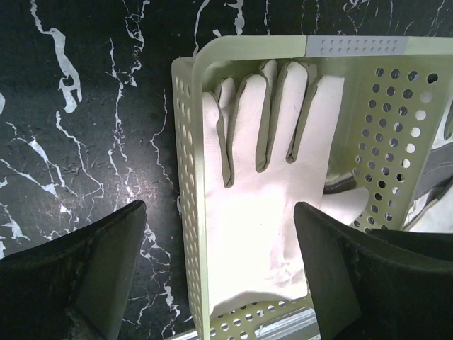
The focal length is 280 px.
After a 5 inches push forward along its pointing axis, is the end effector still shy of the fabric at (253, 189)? no
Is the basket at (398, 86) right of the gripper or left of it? Right!
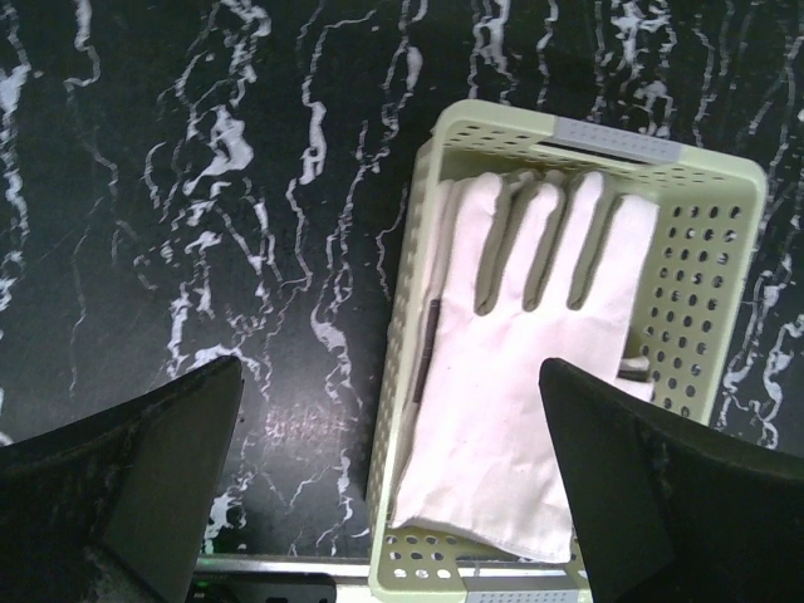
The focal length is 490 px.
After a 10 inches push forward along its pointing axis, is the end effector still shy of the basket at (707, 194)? no
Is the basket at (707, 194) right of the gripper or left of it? Right!
